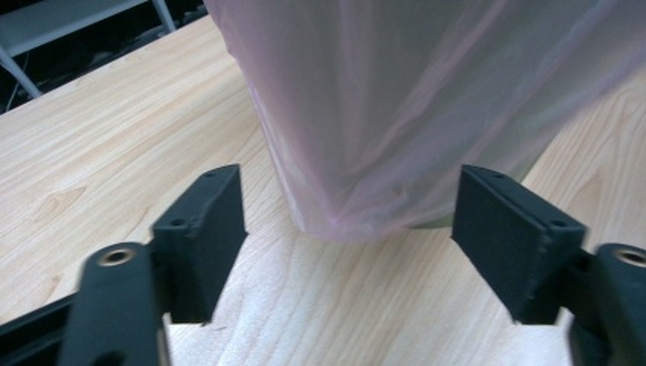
Looking at this photo, what's the depth of the surface at 562,145? Answer in inches.

approx. 9.2 inches

Which object lies further away from the lens, the surface at 217,57 or the surface at 271,281?

the surface at 217,57

Please report the distance between the lens and the surface at 44,80. Answer in inches.

approx. 65.2 inches

Of the two, the surface at 43,288 and the surface at 98,16, which is closest to the camera?

the surface at 43,288

camera to the surface at 569,185 distance pls
Answer in inches.

approx. 8.3 inches

